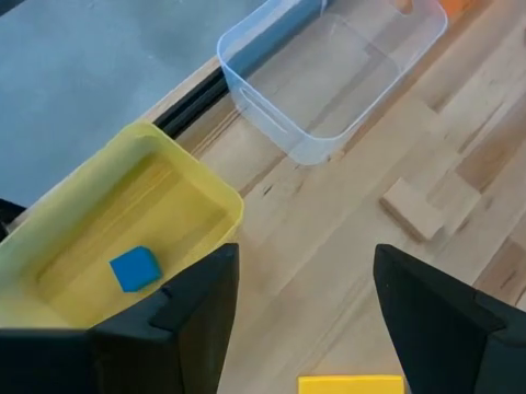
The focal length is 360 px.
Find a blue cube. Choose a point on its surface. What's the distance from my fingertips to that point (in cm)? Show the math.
Where the fingertips would meet: at (313, 262), depth ~ 11.0 cm
Blue cube: at (136, 267), depth ~ 29.9 cm
Forward = object depth - fingertip depth = 29.9 - 11.0 = 18.9 cm
Right of the fingertips ~ -13.2 cm
Down from the fingertips ~ 3.8 cm
Total distance = sqrt(forward**2 + right**2 + down**2) = sqrt(18.9**2 + (-13.2)**2 + 3.8**2) = 23.4 cm
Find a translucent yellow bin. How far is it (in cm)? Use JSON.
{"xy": [143, 197], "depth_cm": 34.5}
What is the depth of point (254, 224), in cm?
34.6
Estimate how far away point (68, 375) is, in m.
0.035
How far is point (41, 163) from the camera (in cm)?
119.6
